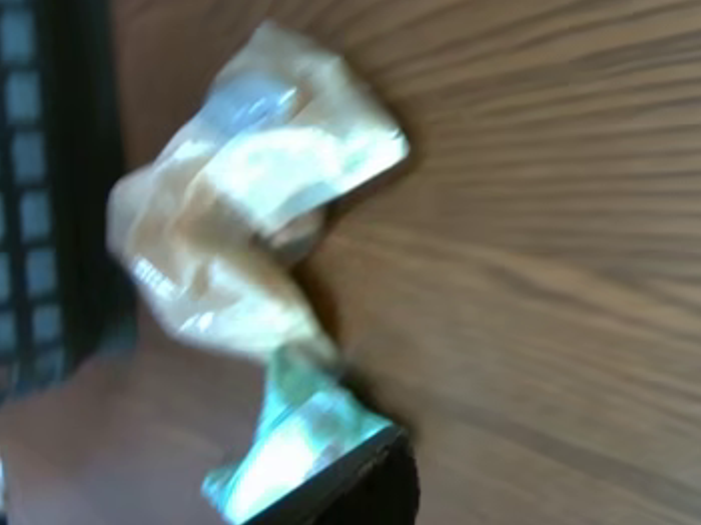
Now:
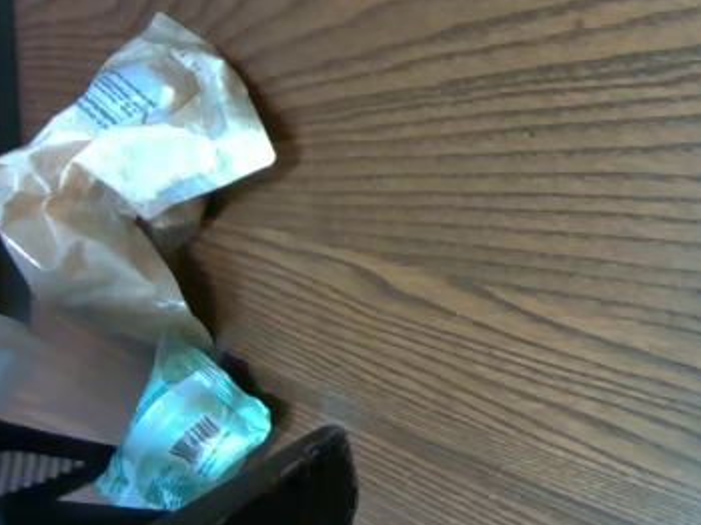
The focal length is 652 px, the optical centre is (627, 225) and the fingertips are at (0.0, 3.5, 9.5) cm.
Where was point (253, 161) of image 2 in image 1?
[380, 159]
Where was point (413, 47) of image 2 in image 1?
[545, 20]
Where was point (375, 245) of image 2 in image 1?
[509, 238]
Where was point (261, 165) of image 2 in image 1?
[388, 163]
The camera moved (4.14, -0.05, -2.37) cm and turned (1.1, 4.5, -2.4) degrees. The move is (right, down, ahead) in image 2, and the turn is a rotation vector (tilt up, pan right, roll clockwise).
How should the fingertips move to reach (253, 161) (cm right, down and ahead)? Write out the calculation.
In image 1: (380, 159)
Lens distortion: small
With the camera's turn undone = (380, 159) rotated by (-1.1, -4.5, 2.4) degrees = (323, 158)
Shift in x = 323 - 253 = 70 px
Pixels from centre = 323 - 627 = -304 px
Depth = (focal length * move right - pixels from centre * move ahead) / shift = (652 * 4.14 - (-304) * (-2.37)) / 70 = (2699.28 - 720.48) / 70 = 1978.8 / 70 = 28.3 cm
Right of the camera ≈ -16.4 cm
Down from the camera ≈ -2.8 cm
From the fingertips = (right, down, depth) - fingertips = (-16.4, -2.8, 28.3) - (0.0, 3.5, 9.5) = (-16.4, -6.3, 18.8) cm
Is that point where the fingertips would close? no
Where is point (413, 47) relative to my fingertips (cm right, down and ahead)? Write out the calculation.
In image 1: (545, 20)
Lens distortion: small
With the camera's turn undone = (545, 20) rotated by (-1.1, -4.5, 2.4) degrees = (502, 27)
Shift in x = 502 - 413 = 89 px
Pixels from centre = 502 - 627 = -125 px
Depth = (focal length * move right - pixels from centre * move ahead) / shift = (652 * 4.14 - (-125) * (-2.37)) / 89 = (2699.28 - 296.25) / 89 = 2403.03 / 89 = 27.0 cm
Right of the camera = (x - centre x) * depth / focal length = (413 - 627) * 27.0 / 652 = -8.9 cm
Down from the camera = (y - centre y) * depth / focal length = (47 - 225) * 27.0 / 652 = -7.4 cm
From the fingertips = (right, down, depth) - fingertips = (-8.9, -7.4, 27.0) - (0.0, 3.5, 9.5) = (-8.9, -10.9, 17.5) cm
Is that point where the fingertips would close? no
